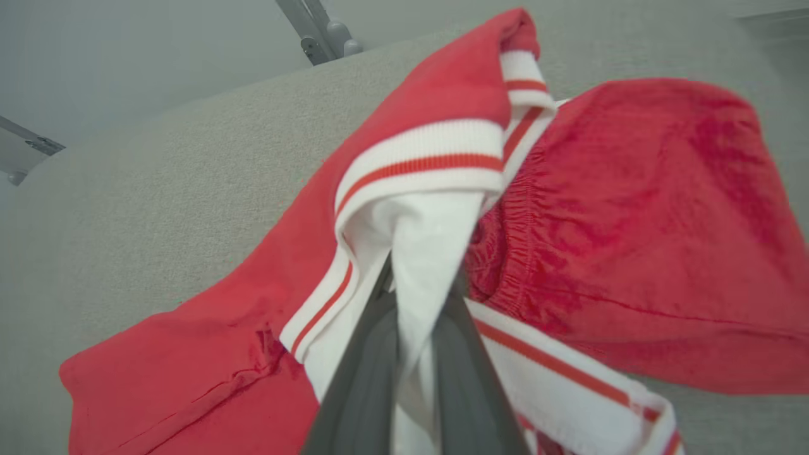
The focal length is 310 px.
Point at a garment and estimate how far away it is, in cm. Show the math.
Pixel: (639, 247)
Opposite edges: (637, 80), (637, 373)
Span in pixels = 373 - 80 = 293 px
Actual span: about 16.5 cm
Distance from the camera = focal length * actual span / span in pixels = 310 * 16.5 / 293 = 17.5 cm
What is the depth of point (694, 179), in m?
0.172
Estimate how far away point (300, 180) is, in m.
0.275
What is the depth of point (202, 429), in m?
0.190
